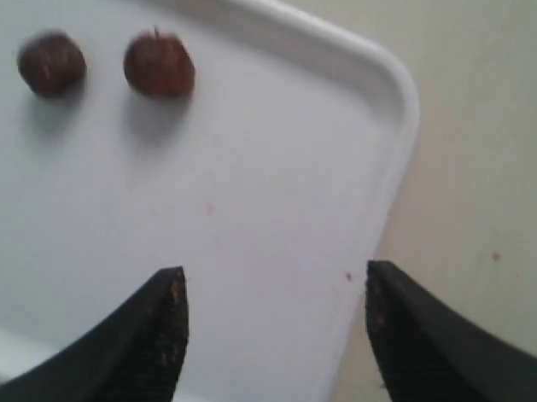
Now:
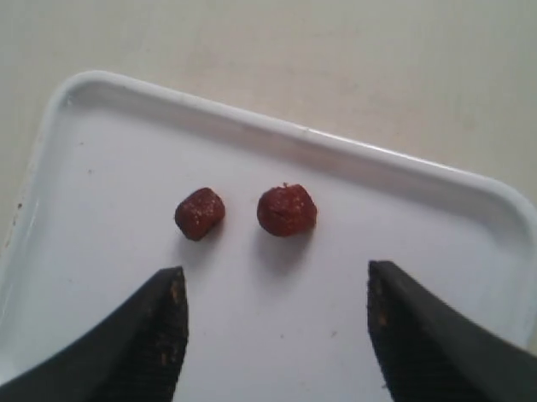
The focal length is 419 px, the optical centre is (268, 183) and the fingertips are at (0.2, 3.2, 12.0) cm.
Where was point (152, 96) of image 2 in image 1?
out of view
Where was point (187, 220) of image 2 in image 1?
[34, 70]
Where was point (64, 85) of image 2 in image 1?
out of view
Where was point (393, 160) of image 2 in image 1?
[279, 15]
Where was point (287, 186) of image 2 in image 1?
[159, 34]
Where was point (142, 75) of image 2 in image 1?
out of view
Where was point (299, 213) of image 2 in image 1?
[174, 70]
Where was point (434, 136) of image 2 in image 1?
out of view
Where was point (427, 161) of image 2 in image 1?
[312, 20]
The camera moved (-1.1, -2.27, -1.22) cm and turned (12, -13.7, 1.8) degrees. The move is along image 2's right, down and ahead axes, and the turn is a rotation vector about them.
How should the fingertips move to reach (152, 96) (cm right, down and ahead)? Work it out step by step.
Same point in image 1: out of view, so can't triangulate
Depth ≈ 22.8 cm
Right of the camera = (x - centre x) × depth / focal length = (152 - 268) × 22.8 / 419 = -6.3 cm
Down from the camera = (y - centre y) × depth / focal length = (96 - 183) × 22.8 / 419 = -4.7 cm
From the fingertips = (right, down, depth) - fingertips = (-6.3, -4.7, 22.8) - (0.2, 3.2, 12.0) = (-6.5, -7.9, 10.8) cm
Between the fingers? no
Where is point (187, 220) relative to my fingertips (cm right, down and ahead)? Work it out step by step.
Same point in image 1: (34, 70)
Lens distortion: small
Without the rotation = (34, 70) rotated by (-12, 13.7, -1.8) degrees = (155, 172)
Shift in y = 172 - 220 = -48 px
Pixels from centre = 172 - 183 = -11 px
Depth = (focal length × move down - pixels from centre × move ahead) / shift = (419 × (-2.27) - (-11) × (-1.22)) / (-48) = (-951.13 - 13.42) / (-48) = -964.55 / (-48) = 20.1 cm
Right of the camera = (x - centre x) × depth / focal length = (187 - 268) × 20.1 / 419 = -3.9 cm
Down from the camera = (y - centre y) × depth / focal length = (220 - 183) × 20.1 / 419 = 1.8 cm
From the fingertips = (right, down, depth) - fingertips = (-3.9, 1.8, 20.1) - (0.2, 3.2, 12.0) = (-4.1, -1.4, 8.1) cm
Between the fingers? no
